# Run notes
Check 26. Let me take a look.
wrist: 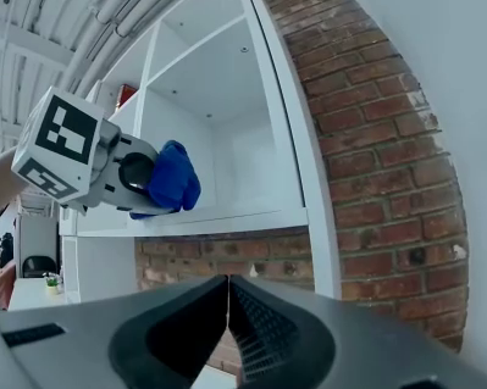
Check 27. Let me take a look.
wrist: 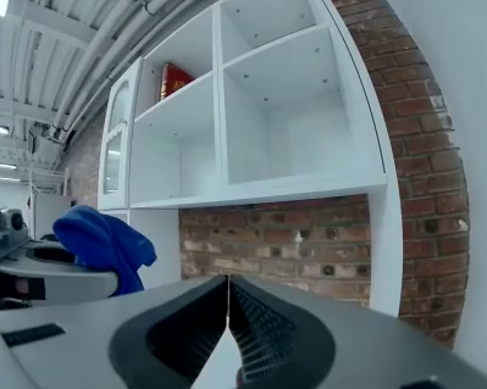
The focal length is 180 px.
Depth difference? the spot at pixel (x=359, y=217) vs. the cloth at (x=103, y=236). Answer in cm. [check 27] 37
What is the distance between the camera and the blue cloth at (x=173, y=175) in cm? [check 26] 22
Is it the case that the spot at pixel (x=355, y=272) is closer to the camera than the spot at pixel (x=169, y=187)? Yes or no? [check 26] no
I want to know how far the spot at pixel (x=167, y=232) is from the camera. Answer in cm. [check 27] 71
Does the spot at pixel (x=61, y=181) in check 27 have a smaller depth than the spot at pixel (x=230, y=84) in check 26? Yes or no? no
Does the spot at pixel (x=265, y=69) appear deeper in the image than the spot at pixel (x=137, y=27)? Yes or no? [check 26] no
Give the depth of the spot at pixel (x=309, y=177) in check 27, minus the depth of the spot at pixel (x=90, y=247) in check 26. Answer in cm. -22
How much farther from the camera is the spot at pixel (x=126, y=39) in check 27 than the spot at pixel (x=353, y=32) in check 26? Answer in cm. 55
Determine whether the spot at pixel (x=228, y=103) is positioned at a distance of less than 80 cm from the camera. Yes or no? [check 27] yes
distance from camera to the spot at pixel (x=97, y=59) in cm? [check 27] 136
